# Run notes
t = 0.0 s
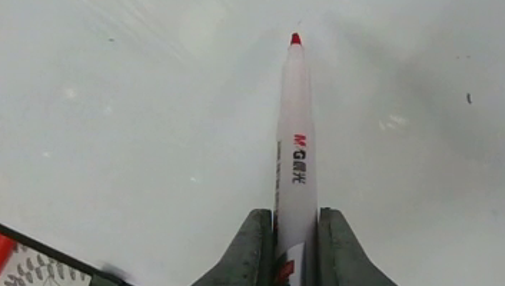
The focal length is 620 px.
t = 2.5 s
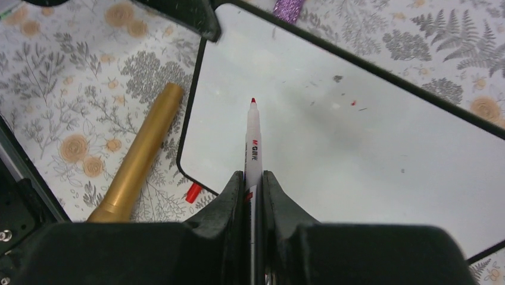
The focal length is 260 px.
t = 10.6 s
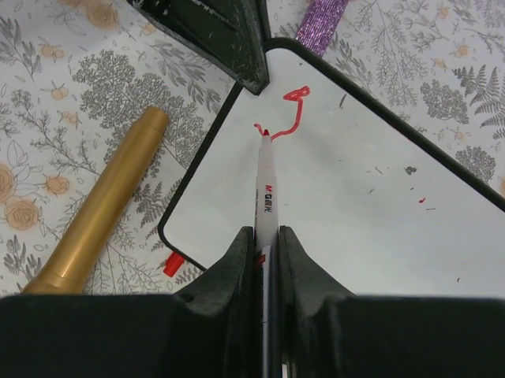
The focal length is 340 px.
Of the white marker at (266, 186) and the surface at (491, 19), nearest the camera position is the white marker at (266, 186).
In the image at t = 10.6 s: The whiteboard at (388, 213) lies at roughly 226 mm from the camera.
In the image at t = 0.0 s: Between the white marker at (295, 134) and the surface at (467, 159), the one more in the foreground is the white marker at (295, 134).
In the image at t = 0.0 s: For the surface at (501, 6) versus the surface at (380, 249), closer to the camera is the surface at (501, 6).
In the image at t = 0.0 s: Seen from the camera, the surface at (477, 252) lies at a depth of 219 mm.
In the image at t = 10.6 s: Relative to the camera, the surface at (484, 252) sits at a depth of 218 mm.
